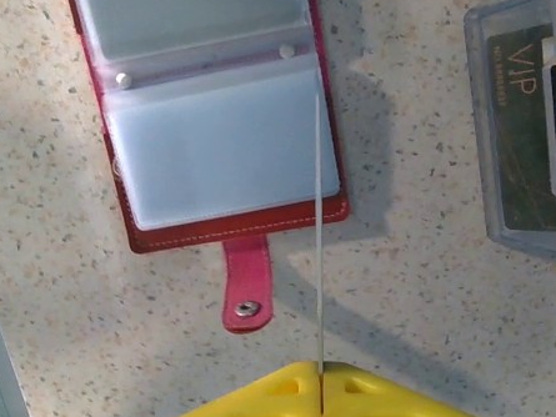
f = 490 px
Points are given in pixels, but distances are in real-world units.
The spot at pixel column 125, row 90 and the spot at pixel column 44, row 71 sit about 1.6 in from each other.
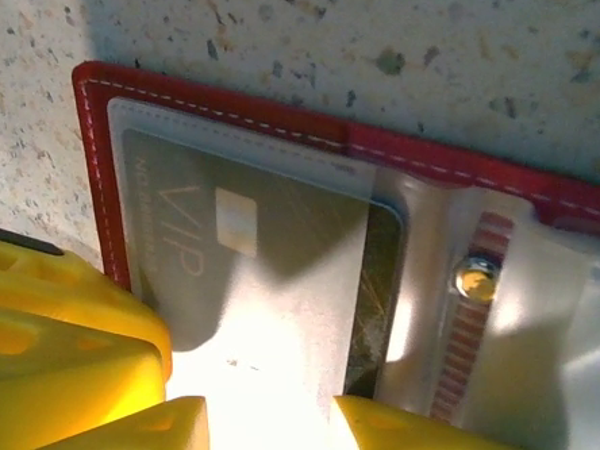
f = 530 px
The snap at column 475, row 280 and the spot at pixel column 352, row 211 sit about 0.7 in from each other.
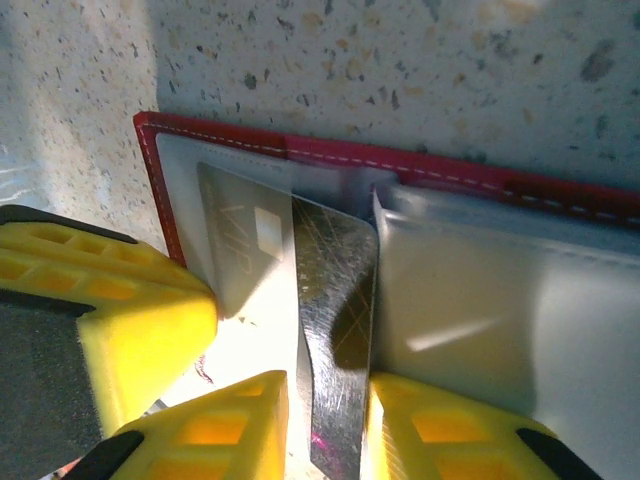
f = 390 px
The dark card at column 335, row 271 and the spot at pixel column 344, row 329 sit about 0.5 in from each other.
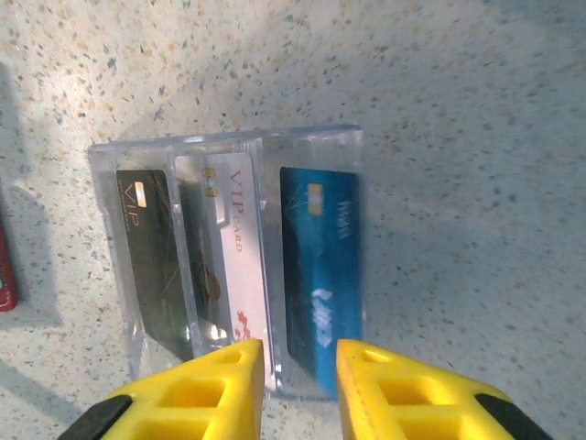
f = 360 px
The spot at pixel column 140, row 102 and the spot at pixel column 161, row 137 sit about 0.8 in from each other.
